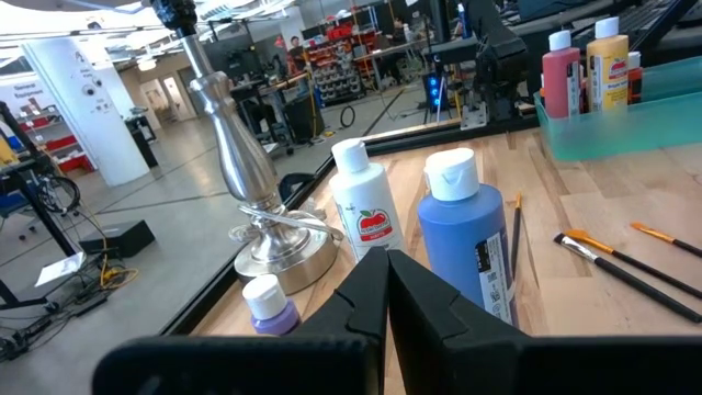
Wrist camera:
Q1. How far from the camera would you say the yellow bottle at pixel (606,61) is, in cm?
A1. 50.5 cm

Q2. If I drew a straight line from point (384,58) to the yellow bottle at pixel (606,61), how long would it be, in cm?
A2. 411.3 cm

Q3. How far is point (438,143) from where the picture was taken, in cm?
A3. 71.7 cm

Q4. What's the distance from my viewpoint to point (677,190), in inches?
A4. 14.6 in

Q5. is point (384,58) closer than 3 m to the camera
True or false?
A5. false

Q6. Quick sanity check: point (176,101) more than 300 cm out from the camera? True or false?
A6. true

